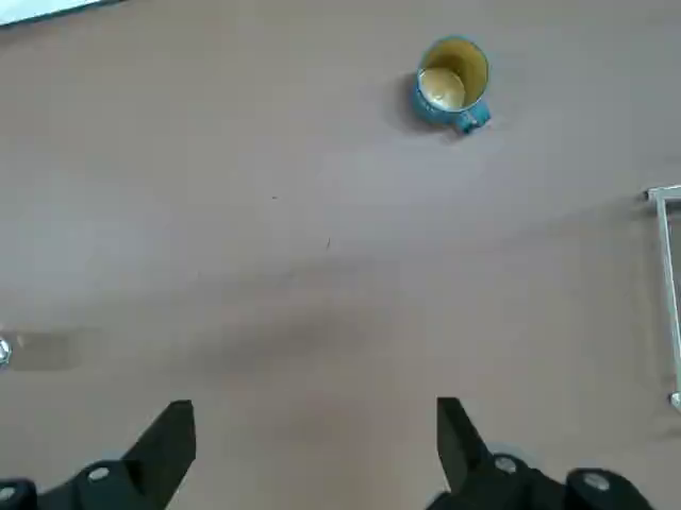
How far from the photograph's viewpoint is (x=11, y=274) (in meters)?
0.609

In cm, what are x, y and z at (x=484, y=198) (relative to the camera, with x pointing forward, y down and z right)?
(56.3, -8.1, 19.5)

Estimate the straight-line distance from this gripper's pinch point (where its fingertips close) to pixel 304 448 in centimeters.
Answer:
51.9

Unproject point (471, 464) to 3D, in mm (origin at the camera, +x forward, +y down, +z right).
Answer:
(106, 54, 34)

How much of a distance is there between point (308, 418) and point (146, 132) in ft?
1.555

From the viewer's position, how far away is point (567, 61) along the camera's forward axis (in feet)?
1.769

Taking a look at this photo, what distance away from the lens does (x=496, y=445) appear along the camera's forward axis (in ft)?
1.973

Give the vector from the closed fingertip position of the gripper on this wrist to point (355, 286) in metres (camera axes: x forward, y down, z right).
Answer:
(0.430, -0.013, 0.028)

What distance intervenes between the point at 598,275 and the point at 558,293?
6.0cm

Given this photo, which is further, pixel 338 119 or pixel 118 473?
pixel 338 119

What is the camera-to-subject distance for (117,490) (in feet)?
0.295

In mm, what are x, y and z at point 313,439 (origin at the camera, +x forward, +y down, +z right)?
(613, 273, -43)

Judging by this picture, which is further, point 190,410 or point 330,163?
point 330,163

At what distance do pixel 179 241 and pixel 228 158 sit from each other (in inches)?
5.46

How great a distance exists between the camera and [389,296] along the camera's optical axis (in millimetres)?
585

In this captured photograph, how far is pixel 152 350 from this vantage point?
0.611 meters

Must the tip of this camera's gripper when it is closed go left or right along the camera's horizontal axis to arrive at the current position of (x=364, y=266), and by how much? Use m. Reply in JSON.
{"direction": "right", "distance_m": 0.040}

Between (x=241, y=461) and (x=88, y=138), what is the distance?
525 millimetres

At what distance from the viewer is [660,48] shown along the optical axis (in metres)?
0.532

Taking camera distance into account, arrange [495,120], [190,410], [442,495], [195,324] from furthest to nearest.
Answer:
[195,324]
[495,120]
[190,410]
[442,495]

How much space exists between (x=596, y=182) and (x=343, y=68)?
1.232 ft

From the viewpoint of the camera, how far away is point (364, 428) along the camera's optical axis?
60.8 centimetres

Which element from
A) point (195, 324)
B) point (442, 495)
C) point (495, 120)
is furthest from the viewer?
point (195, 324)

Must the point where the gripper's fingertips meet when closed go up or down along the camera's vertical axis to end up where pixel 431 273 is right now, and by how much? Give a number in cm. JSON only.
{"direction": "up", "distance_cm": 3.1}

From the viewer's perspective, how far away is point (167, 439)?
4.66 inches

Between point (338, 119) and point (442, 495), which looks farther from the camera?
point (338, 119)

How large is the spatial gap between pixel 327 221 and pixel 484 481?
1.631ft
